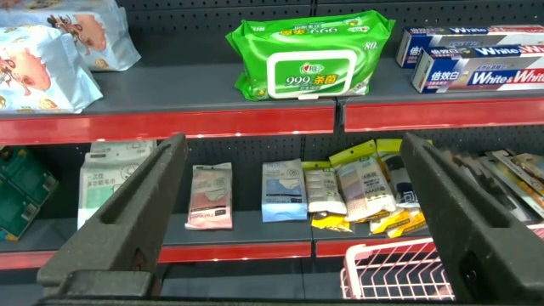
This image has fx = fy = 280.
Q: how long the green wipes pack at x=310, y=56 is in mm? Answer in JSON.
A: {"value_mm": 167}
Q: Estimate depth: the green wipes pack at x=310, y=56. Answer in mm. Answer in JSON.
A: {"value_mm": 336}
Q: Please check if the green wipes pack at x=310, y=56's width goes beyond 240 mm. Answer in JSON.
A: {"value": false}
